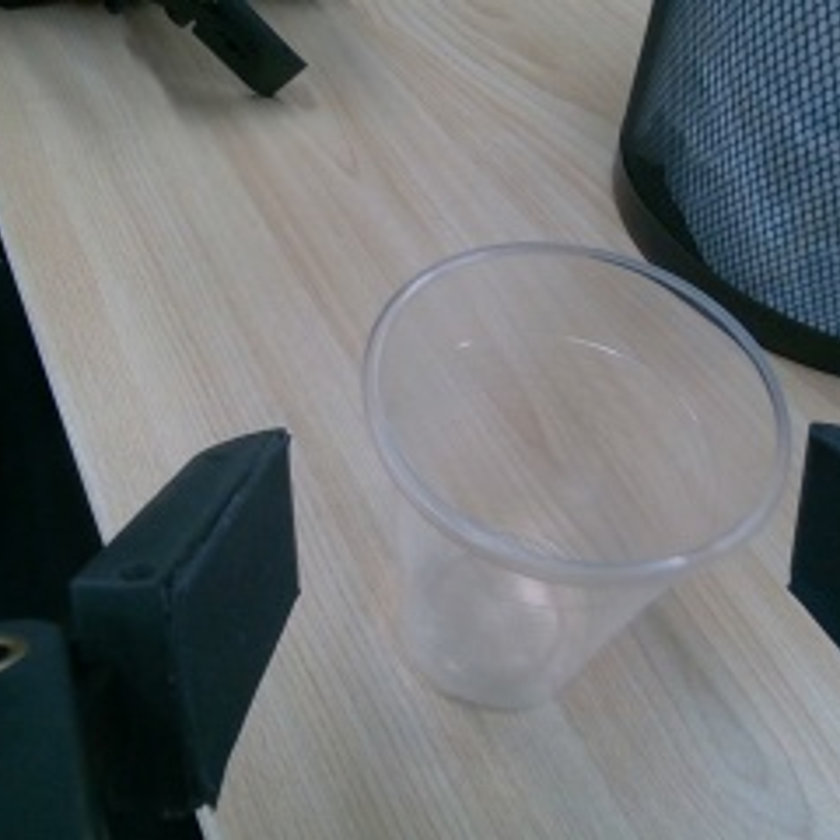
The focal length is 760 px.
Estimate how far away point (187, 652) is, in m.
0.068
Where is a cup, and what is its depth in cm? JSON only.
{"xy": [586, 512], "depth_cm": 22.0}
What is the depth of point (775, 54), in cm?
22.3
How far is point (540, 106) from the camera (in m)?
0.346
